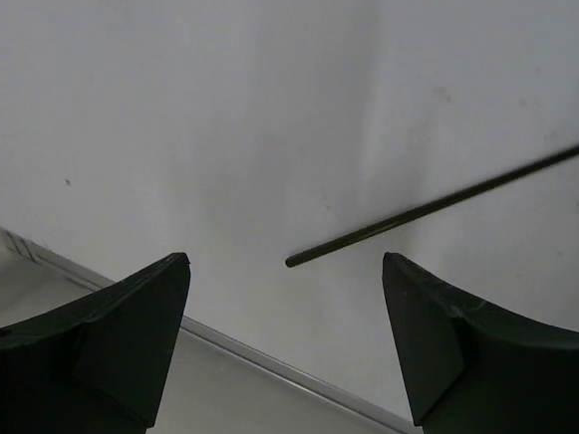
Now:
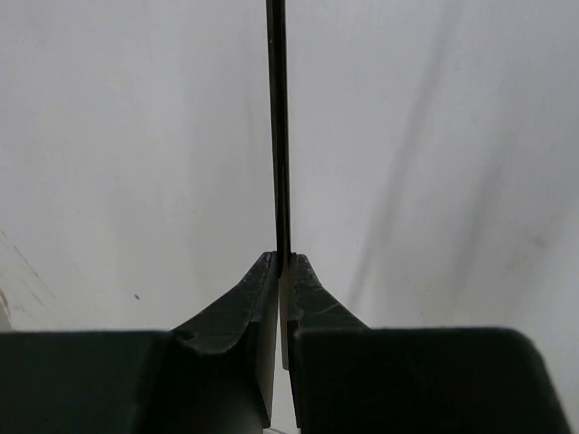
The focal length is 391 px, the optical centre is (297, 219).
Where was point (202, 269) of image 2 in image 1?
[113, 154]
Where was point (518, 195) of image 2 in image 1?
[404, 17]
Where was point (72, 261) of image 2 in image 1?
[11, 154]
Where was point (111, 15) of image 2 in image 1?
out of view
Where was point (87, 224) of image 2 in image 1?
[9, 110]
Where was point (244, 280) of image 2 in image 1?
on the gripper
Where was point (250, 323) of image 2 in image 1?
on the gripper
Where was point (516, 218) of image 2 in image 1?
[406, 53]
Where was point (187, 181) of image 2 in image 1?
[72, 46]
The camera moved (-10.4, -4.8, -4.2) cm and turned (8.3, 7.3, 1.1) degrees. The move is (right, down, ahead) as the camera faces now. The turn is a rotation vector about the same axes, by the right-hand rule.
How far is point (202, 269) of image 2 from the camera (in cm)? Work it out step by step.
Match in image 1: (113, 154)
Lens distortion: small
Corrected for the turn = (113, 154) rotated by (-8.3, -7.3, -1.1) degrees = (50, 213)
Shift in x = 50 - 202 = -152 px
Pixels from centre = 50 - 297 = -247 px
Depth = (focal length · move right - pixels from centre · move ahead) / shift = (391 · (-10.4) - (-247) · (-4.2)) / (-152) = (-4066.4 - 1037.4) / (-152) = -5103.8 / (-152) = 33.6 cm
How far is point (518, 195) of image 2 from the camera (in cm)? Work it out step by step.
Match in image 1: (404, 17)
Lens distortion: small
Corrected for the turn = (404, 17) rotated by (-8.3, -7.3, -1.1) degrees = (344, 87)
Shift in x = 344 - 518 = -174 px
Pixels from centre = 344 - 297 = 47 px
Depth = (focal length · move right - pixels from centre · move ahead) / shift = (391 · (-10.4) - 47 · (-4.2)) / (-174) = (-4066.4 - (-197.4)) / (-174) = -3869 / (-174) = 22.2 cm
